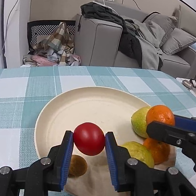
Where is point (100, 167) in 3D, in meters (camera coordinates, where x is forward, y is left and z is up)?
(0.153, -0.004, -0.085)

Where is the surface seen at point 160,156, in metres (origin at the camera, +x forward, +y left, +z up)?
(0.150, -0.081, -0.074)

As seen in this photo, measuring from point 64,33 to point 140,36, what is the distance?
2.513ft

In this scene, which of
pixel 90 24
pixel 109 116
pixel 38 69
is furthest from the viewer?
pixel 90 24

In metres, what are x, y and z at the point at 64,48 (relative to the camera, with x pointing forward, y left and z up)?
(1.317, 0.343, 0.511)

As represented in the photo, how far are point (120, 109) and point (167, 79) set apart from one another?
0.297m

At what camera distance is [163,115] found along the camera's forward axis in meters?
0.136

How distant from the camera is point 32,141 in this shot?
0.535 ft

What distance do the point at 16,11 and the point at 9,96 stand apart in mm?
873

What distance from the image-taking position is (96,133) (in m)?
0.117

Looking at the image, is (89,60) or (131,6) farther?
(131,6)

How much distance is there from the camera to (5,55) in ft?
2.837

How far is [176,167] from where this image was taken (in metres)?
0.168

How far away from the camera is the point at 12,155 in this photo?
0.453 ft

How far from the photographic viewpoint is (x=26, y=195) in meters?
0.047

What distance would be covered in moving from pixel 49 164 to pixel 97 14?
0.979 metres

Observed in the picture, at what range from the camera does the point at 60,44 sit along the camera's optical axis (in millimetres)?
1290

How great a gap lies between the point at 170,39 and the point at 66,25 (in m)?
1.126

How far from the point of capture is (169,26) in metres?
1.107

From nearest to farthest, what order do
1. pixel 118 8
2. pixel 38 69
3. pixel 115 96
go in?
pixel 115 96
pixel 38 69
pixel 118 8

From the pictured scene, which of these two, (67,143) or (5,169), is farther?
(67,143)

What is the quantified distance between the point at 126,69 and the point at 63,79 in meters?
0.204

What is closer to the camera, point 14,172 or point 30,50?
point 14,172
